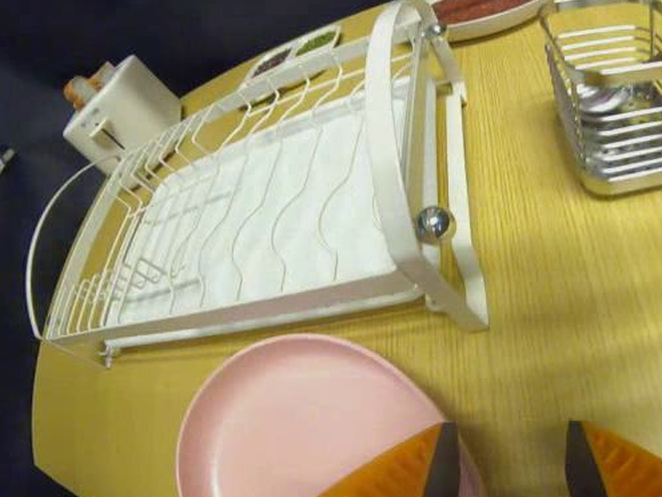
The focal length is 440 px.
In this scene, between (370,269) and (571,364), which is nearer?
(571,364)

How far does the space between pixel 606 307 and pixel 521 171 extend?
0.120m

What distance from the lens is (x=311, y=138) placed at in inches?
15.83

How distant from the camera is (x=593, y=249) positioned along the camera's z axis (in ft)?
0.645

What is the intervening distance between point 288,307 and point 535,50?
1.084 ft

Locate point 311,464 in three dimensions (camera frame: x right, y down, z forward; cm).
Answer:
(-2.2, 13.4, 21.9)

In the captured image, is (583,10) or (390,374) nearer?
(390,374)

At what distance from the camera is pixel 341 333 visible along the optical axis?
0.869 ft

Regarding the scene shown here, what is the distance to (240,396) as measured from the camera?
10.46 inches

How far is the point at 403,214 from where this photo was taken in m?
0.157

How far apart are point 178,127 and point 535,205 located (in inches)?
14.49

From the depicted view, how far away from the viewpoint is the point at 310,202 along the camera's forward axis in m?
0.346

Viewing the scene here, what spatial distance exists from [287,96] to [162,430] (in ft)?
1.392

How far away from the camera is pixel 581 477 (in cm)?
9.0

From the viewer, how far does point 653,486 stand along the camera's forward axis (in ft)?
0.235

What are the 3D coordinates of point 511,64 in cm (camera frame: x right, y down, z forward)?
(14.5, -19.0, 33.3)
